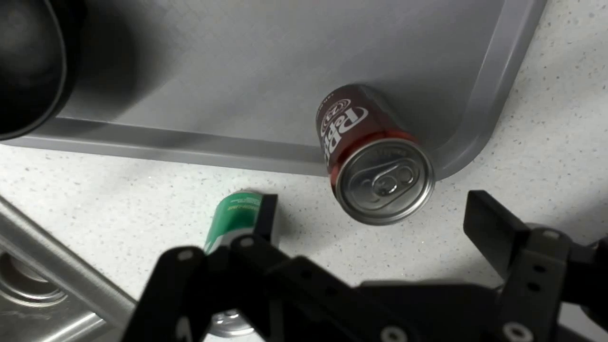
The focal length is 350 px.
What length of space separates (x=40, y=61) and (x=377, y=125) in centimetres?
22.3

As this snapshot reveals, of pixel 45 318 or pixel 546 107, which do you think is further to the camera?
pixel 45 318

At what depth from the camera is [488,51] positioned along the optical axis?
0.26m

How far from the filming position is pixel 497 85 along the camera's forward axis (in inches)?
10.33

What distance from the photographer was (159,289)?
0.09 metres

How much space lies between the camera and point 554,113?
292 mm

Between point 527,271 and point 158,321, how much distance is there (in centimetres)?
9.1

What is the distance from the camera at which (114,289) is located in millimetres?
345

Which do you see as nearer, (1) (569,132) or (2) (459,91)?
(2) (459,91)

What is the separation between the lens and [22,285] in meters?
0.52

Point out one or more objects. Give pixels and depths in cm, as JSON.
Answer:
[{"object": "gray tray", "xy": [238, 86], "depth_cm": 26.0}, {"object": "Dr Pepper can", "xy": [372, 156], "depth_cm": 18.0}]

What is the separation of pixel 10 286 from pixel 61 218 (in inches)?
12.94

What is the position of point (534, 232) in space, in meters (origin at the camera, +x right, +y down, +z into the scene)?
(0.074, 0.022, 0.113)

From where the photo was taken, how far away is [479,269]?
0.37 metres

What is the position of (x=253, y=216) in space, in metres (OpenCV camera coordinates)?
(-0.041, 0.038, 0.267)

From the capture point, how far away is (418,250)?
0.35 meters

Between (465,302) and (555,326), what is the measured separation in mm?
20

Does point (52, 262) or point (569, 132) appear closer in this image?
point (569, 132)
